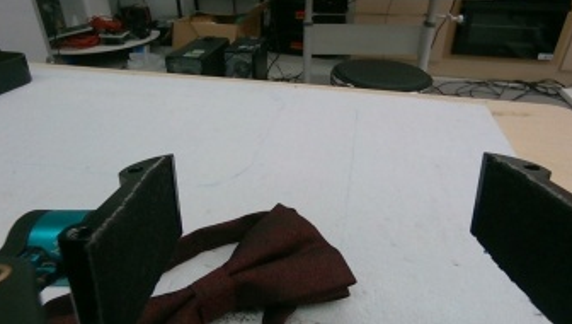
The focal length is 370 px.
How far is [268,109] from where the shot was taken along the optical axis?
0.357 m

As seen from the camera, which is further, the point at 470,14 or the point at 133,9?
the point at 133,9

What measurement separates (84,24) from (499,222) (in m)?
3.350

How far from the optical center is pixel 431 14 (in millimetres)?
1739

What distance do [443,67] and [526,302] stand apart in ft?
8.428

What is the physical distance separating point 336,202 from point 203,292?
0.370 ft

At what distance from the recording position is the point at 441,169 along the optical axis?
0.266m

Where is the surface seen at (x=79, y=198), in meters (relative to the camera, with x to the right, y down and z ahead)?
(-0.131, 0.023, 0.233)

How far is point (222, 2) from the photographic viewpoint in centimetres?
324.5

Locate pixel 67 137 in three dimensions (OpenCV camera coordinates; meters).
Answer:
(-0.182, -0.021, 0.307)

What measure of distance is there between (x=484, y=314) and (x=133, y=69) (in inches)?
108.80

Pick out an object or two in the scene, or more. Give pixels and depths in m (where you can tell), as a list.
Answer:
- white foam mat (336,161): 0.274 m
- dark maroon fabric bow tie (256,277)

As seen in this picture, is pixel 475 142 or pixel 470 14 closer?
pixel 475 142

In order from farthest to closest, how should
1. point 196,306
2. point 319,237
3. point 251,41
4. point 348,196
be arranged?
point 251,41 > point 348,196 > point 319,237 > point 196,306

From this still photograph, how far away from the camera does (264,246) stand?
17.4cm

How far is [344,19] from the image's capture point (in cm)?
249.4

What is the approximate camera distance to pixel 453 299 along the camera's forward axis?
169 mm

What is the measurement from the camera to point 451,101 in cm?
38.1
